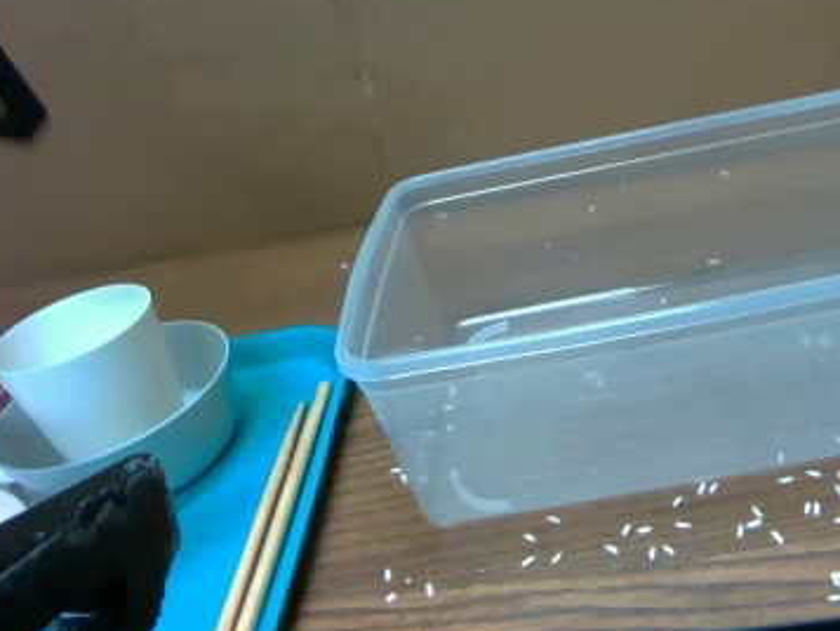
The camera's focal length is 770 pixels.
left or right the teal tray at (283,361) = left
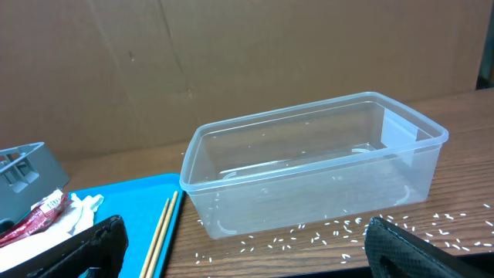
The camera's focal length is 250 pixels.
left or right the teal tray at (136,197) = left
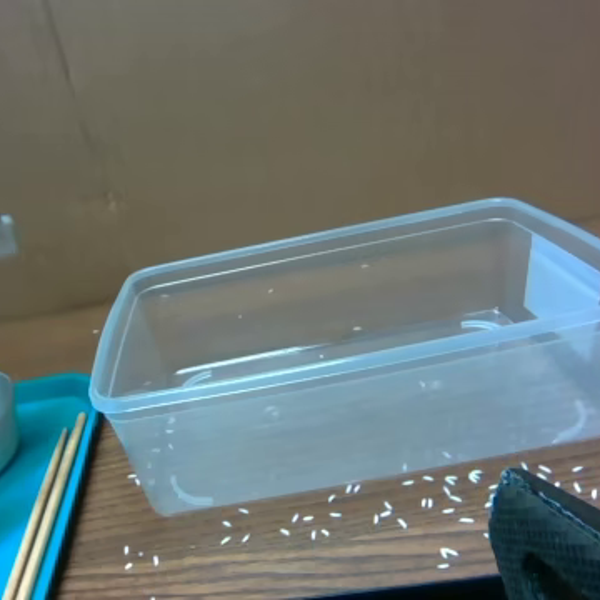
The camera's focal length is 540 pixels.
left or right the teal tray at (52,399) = left
